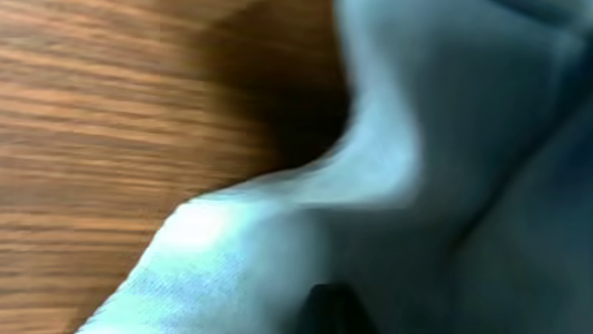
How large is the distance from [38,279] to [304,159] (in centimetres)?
4.9

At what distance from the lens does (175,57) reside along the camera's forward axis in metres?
0.064

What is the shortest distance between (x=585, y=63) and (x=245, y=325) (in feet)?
0.270

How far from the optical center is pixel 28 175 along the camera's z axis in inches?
2.67

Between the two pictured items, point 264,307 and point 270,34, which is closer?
point 270,34

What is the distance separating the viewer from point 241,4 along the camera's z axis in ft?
0.207

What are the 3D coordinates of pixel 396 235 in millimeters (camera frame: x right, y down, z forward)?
(21, 14, 89)

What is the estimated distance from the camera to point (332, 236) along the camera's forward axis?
86 millimetres

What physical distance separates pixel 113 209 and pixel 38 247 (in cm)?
1.3

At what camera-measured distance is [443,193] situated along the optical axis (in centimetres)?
8.6

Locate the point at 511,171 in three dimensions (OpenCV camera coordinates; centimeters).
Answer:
(4.4, 0.1, 8.5)

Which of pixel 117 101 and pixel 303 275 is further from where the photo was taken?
pixel 303 275

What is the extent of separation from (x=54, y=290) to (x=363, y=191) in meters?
0.056

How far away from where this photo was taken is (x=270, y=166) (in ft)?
0.254

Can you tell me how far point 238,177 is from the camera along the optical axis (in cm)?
7.7

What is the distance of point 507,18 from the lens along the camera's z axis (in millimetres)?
71

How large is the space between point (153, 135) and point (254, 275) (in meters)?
0.034

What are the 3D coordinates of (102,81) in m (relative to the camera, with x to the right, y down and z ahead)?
(-0.027, -0.012, 0.064)

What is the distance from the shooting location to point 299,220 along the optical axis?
0.083 meters

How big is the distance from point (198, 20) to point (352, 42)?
0.024 m
